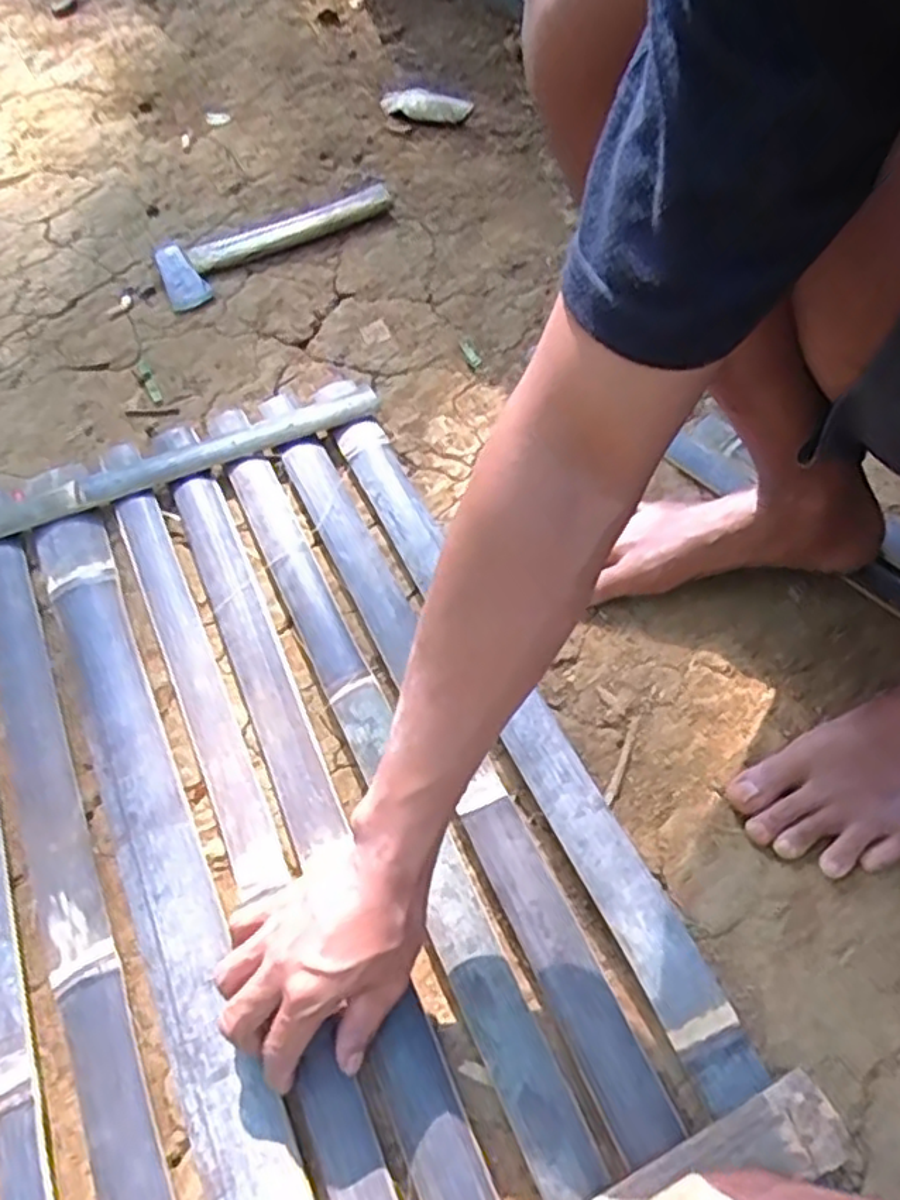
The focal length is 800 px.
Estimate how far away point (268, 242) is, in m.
0.88
